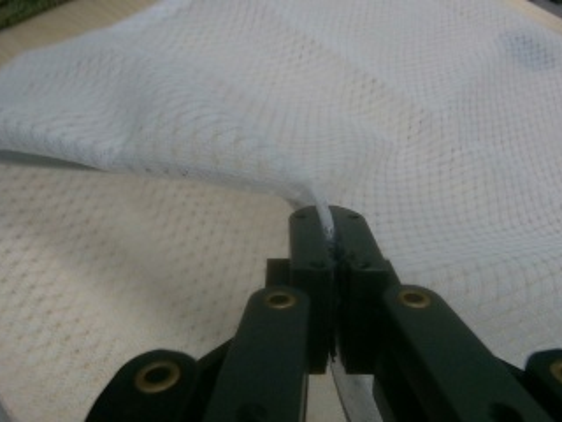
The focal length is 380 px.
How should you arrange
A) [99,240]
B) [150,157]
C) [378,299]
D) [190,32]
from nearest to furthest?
[378,299]
[150,157]
[99,240]
[190,32]

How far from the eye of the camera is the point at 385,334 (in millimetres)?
69

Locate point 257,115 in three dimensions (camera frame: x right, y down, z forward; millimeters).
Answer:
(-14, -56, 224)

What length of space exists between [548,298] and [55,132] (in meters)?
0.240

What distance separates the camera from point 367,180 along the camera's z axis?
0.215 metres

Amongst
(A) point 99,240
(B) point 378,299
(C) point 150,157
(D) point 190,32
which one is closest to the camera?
(B) point 378,299

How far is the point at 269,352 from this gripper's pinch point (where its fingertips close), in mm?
59

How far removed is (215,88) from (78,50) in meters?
0.084

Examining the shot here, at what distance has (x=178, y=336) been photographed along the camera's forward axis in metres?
0.159

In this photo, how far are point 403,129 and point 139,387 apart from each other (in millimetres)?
217

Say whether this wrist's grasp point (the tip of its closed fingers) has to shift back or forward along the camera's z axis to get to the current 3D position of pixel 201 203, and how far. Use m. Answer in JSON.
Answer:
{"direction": "forward", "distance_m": 0.079}

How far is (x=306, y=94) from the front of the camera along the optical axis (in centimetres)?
23.7

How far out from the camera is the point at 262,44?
0.826 feet

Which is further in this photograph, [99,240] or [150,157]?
[99,240]

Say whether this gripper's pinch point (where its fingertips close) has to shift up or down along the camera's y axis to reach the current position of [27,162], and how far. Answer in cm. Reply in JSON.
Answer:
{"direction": "up", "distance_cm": 2.9}

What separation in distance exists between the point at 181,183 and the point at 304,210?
0.348 ft

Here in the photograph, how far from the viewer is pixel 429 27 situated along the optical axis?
28.2 centimetres

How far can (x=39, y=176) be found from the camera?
18.3 cm

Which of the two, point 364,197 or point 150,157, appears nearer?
point 150,157

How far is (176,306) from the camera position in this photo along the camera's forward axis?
0.541 ft

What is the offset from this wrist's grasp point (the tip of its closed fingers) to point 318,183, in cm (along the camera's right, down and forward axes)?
(1.0, -2.1, 9.6)

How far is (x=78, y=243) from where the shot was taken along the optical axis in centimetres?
17.3

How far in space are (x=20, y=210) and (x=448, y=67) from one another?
27.2 centimetres

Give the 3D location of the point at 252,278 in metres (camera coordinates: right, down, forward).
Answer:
(-0.013, 0.031, 0.175)

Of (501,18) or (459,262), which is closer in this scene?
(459,262)

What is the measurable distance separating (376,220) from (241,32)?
15.5 centimetres

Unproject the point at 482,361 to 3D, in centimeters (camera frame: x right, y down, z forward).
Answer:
(2.9, 2.1, 5.4)
